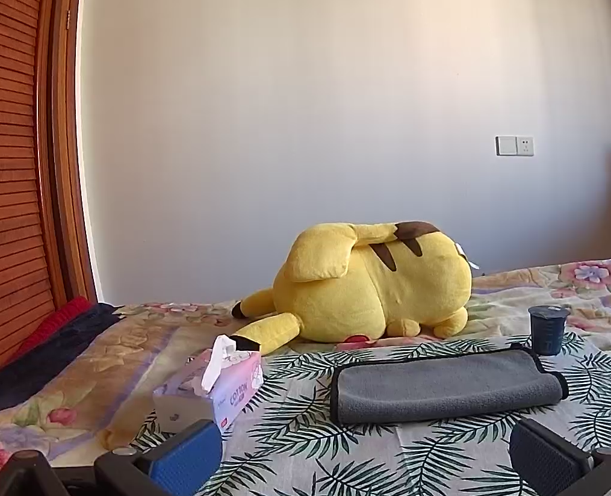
pixel (472, 175) z-depth: 5 ft
the palm-leaf cloth at (365, 481) distance from viewpoint: 1 ft
pixel (573, 76) depth value: 5 ft
pixel (401, 89) distance from lens: 5 ft
greater camera distance (pixel (511, 185), pixel (191, 352)): pixel (511, 185)
true distance the palm-leaf cloth at (365, 481) to pixel (472, 175): 5 ft
pixel (491, 260) distance from pixel (227, 406): 5 ft
